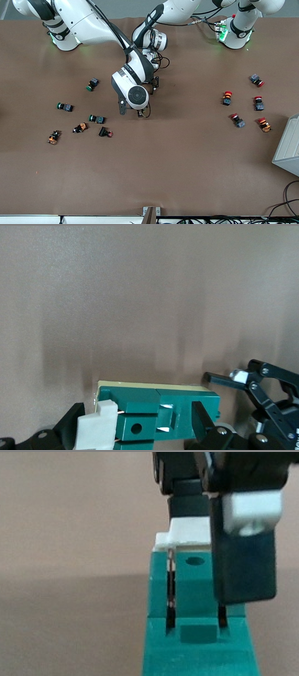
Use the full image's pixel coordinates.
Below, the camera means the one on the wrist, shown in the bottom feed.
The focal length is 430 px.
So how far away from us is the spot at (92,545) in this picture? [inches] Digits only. 12.8
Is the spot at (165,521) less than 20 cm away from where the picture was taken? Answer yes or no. no
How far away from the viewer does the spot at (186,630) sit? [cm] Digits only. 16.5
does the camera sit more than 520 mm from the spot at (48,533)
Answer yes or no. no
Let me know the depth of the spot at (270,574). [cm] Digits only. 14.1
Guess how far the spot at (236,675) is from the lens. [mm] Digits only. 148
